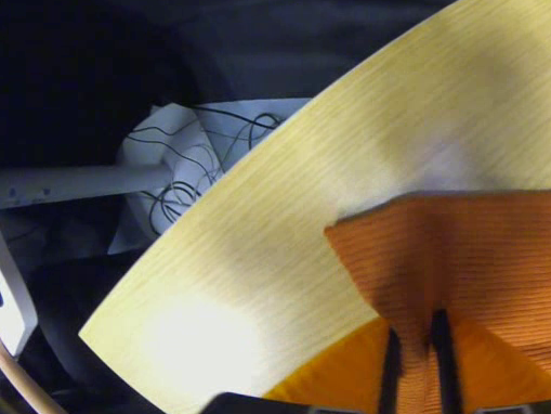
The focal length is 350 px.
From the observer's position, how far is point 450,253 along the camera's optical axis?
0.12 metres

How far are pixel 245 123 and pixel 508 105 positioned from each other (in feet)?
3.10

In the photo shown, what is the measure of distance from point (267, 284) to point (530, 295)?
11.5cm

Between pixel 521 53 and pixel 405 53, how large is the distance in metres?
0.05

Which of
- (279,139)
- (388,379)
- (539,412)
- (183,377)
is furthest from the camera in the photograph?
(183,377)

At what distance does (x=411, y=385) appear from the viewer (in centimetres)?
12.2

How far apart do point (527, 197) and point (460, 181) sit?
0.094ft

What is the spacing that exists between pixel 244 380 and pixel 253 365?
1.9cm

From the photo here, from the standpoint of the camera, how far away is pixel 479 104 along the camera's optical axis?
10.8cm

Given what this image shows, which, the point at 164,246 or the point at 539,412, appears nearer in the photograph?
the point at 539,412

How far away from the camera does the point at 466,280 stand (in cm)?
12.0

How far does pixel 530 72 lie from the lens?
0.10 metres

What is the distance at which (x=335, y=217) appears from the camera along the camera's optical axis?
137mm

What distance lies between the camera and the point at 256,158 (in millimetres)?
145

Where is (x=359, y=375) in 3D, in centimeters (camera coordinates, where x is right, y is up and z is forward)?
(2.1, -6.1, 9.6)

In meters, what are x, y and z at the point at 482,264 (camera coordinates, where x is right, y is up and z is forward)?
(0.079, -0.028, 0.117)

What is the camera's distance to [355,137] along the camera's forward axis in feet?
0.42

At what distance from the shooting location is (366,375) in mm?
96

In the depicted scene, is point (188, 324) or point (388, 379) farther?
point (188, 324)

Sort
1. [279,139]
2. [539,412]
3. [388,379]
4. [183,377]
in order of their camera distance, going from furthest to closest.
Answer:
[183,377], [279,139], [388,379], [539,412]

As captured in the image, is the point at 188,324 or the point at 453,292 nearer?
the point at 453,292

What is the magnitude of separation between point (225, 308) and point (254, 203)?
0.06 metres

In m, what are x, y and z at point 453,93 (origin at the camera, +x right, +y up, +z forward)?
(0.064, 0.049, 0.111)
